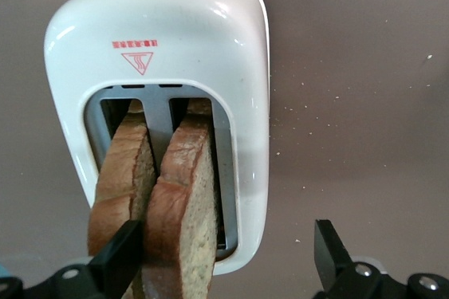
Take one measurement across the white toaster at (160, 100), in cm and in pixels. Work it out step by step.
True span ~ 12.7 cm
Endpoints: (54, 100), (269, 100)
Span in pixels = 269 - 54 = 215 px
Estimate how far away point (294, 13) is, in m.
0.310
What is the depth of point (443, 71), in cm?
33.1
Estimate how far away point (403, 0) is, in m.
0.300
